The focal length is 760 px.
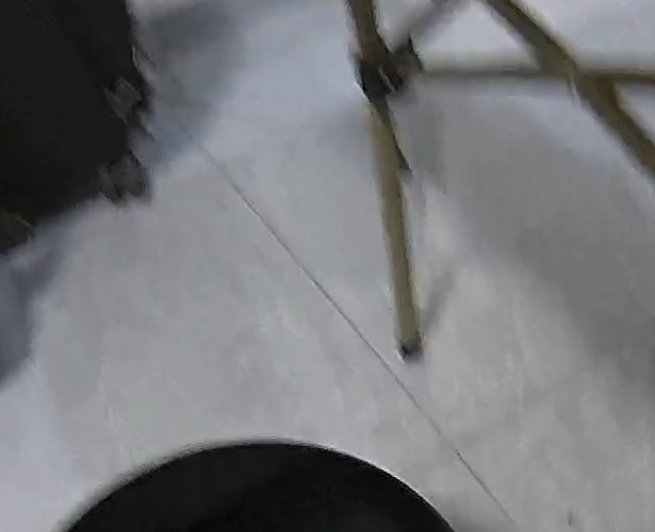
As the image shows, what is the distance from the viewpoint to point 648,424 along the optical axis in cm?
60.7

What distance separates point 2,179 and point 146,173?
21.1 cm

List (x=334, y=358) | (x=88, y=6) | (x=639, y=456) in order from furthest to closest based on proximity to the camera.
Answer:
(x=88, y=6), (x=334, y=358), (x=639, y=456)

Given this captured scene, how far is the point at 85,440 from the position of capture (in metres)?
0.71

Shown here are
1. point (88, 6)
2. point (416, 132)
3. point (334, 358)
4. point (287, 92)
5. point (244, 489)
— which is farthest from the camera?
point (287, 92)

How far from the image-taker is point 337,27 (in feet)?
4.12

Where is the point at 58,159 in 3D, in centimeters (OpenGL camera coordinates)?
(-32.9, 13.9, -89.8)

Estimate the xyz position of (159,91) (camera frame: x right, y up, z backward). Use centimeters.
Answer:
(-27.1, 29.3, -121.4)

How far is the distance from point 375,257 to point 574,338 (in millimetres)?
234

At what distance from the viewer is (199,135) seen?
3.543 ft

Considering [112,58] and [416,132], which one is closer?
[112,58]

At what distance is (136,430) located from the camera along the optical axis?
705 millimetres

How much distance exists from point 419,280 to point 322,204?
0.18 meters

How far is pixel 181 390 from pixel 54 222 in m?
0.40

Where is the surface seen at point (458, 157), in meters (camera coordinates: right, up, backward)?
(0.160, 0.135, -0.922)

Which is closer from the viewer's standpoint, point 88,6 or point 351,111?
point 88,6

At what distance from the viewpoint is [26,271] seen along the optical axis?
3.054 feet

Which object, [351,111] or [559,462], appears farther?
[351,111]

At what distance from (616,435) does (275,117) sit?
0.66 meters

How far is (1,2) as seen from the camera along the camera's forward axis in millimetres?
759

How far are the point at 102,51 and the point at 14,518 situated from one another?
0.54m

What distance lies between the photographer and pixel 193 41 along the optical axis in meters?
1.33

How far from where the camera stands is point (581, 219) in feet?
2.64
